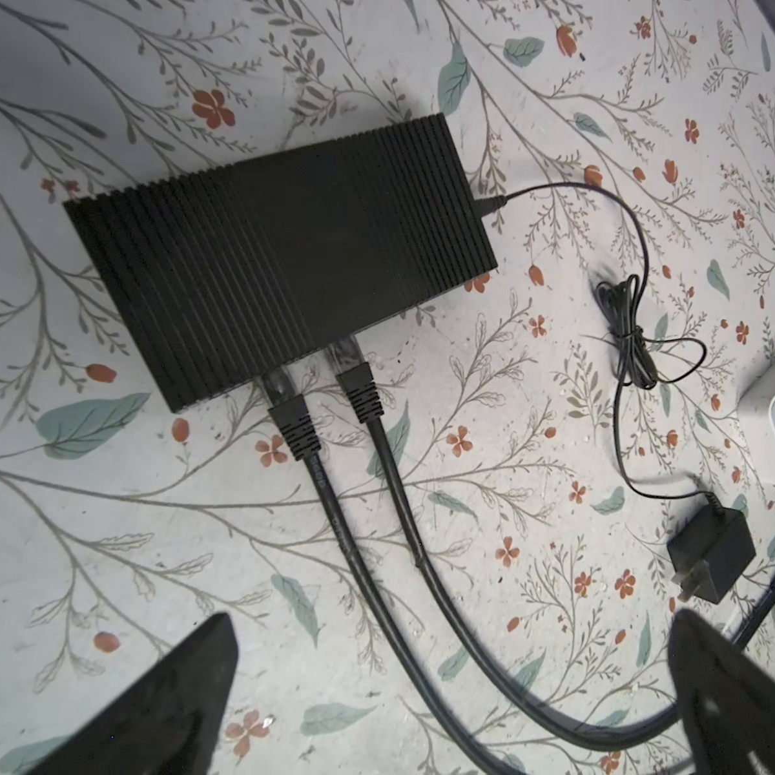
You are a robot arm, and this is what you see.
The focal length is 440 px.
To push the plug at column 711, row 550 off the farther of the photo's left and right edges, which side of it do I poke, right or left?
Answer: right
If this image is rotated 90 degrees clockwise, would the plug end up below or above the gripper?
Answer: below
